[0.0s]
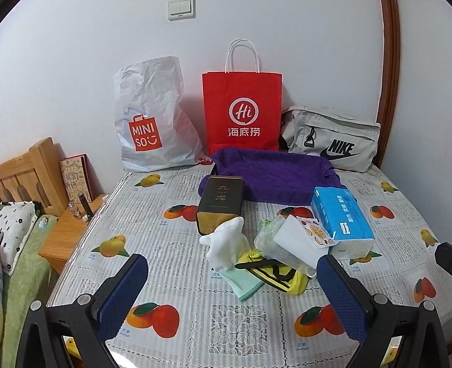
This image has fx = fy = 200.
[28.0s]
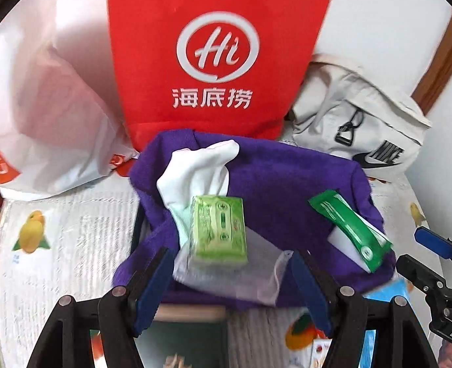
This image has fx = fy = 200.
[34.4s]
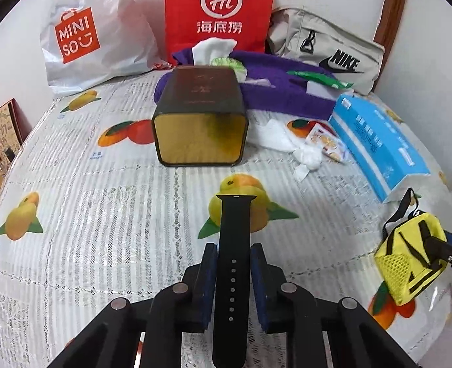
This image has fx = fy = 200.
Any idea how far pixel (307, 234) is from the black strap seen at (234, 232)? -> 72 mm
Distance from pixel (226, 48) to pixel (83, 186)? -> 336 mm
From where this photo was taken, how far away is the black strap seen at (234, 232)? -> 125 mm
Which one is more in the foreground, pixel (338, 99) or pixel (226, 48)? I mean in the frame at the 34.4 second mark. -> pixel (338, 99)
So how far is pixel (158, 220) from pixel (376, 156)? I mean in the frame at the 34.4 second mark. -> 245 mm
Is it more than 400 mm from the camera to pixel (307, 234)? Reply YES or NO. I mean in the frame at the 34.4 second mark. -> NO
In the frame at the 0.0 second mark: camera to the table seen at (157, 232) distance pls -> 382 mm
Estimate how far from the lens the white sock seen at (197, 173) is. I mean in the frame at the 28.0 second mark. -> 209 mm
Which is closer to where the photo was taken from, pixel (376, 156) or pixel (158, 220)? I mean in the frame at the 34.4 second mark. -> pixel (158, 220)
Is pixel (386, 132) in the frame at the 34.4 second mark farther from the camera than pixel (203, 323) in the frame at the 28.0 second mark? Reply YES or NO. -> YES
